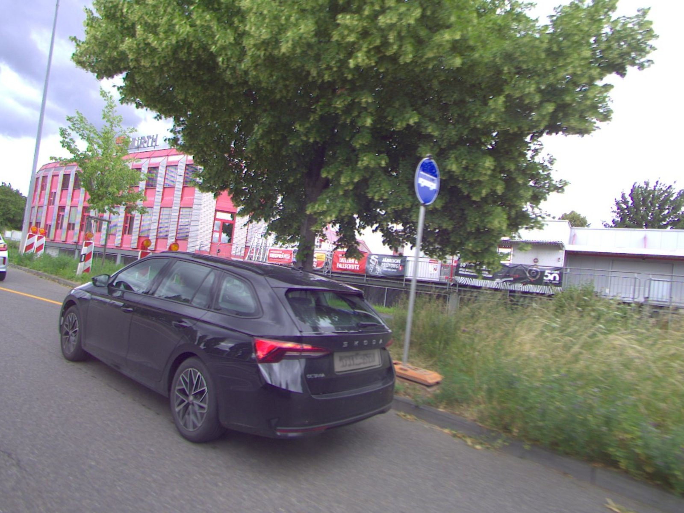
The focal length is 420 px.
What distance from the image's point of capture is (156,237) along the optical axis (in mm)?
28868

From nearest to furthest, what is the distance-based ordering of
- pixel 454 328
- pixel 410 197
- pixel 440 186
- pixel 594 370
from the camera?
pixel 594 370 < pixel 440 186 < pixel 410 197 < pixel 454 328

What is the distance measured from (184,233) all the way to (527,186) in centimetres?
2462

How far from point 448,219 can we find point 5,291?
9855 millimetres

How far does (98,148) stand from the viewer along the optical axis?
1533 cm

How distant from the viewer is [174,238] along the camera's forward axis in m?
27.8

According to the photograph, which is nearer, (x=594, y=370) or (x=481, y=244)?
(x=594, y=370)

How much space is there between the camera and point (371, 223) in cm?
879

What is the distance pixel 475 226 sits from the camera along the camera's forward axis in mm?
6651

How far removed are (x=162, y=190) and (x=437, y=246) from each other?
25549 mm

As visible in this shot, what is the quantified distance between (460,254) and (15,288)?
1066 centimetres

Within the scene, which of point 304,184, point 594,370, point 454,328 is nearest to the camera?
point 594,370

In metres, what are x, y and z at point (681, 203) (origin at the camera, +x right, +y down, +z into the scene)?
(37.29, -5.60, 46.33)

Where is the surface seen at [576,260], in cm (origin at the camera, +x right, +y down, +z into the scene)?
(1990, 33, 3573)

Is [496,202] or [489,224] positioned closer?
[489,224]

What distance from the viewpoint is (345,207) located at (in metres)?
6.30

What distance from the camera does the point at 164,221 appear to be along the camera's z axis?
94.3 feet

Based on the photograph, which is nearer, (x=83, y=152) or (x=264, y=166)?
(x=264, y=166)

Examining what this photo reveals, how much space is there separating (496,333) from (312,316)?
4108 mm

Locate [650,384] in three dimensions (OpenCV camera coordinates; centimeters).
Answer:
(290, 116, 392)

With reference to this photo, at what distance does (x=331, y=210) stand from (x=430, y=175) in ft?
5.12

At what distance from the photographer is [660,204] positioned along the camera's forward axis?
154 feet

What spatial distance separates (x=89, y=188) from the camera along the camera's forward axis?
14533 millimetres
